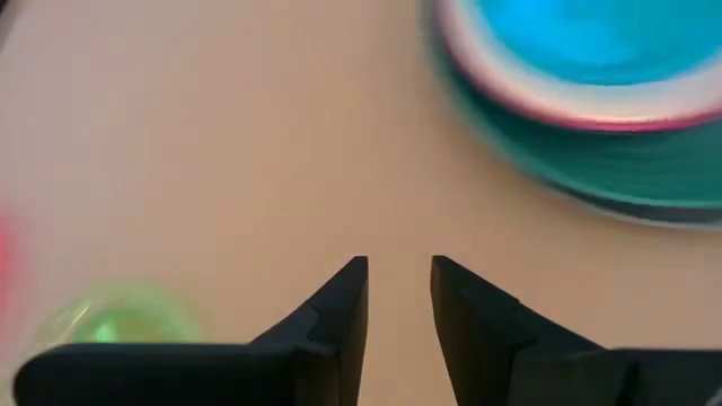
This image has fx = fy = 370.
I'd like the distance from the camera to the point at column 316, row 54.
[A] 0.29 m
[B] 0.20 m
A
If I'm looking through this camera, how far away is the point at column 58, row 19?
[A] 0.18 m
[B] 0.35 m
B
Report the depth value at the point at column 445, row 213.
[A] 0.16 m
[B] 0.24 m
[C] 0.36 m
B
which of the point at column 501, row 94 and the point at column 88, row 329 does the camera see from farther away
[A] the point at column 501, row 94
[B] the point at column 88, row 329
B
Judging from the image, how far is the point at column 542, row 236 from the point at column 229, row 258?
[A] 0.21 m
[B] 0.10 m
A
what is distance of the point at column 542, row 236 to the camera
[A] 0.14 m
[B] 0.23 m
B
